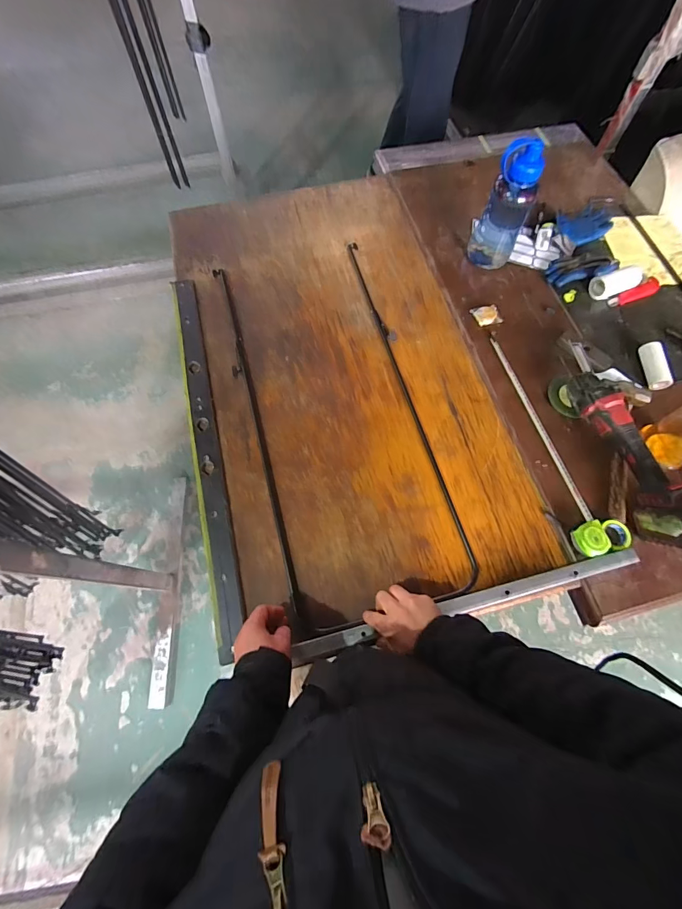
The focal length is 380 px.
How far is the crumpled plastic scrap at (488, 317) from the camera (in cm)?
92.1
